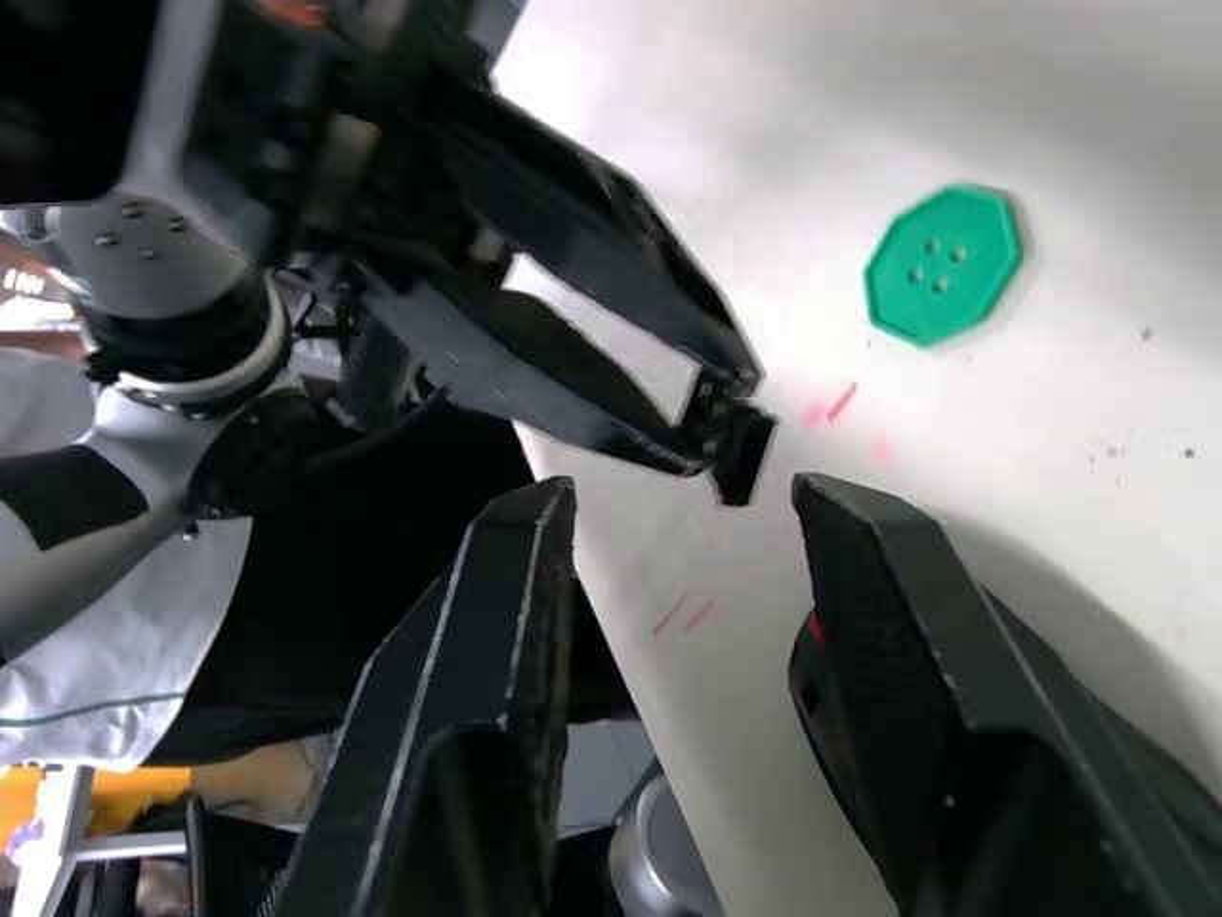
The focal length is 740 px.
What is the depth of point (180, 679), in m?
0.657
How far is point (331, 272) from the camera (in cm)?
12.7
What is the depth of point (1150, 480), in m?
0.156
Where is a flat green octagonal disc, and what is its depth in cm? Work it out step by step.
Position in the image: (942, 266)
Edges: (901, 336), (987, 189)
Size in the image = sqrt((987 - 901)**2 + (336 - 189)**2) = 170 px
True size ~ 4.5 cm
Distance = focal length * true size / size in the image = 740 * 4.5 / 170 = 19.6 cm
